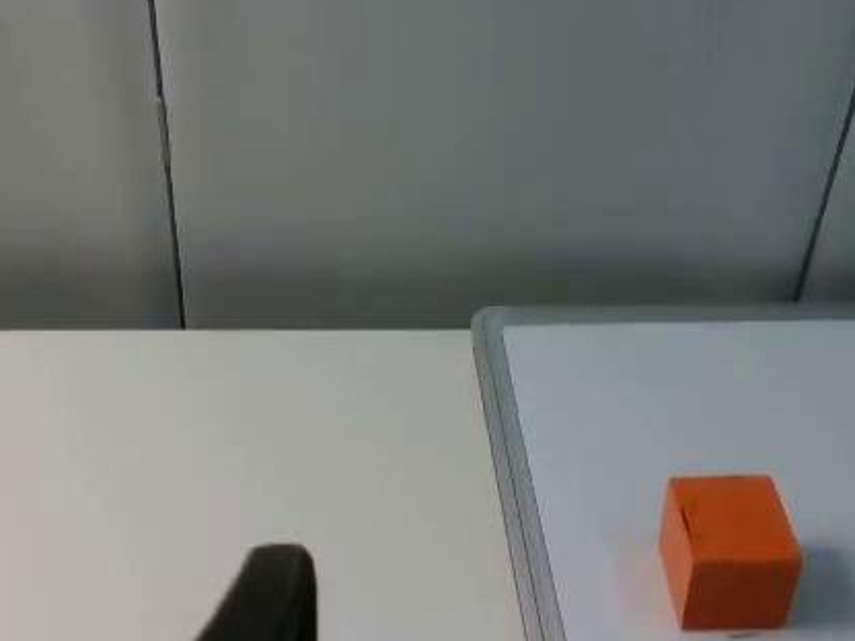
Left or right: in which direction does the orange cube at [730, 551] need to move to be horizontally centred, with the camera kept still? left
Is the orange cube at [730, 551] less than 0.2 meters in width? yes
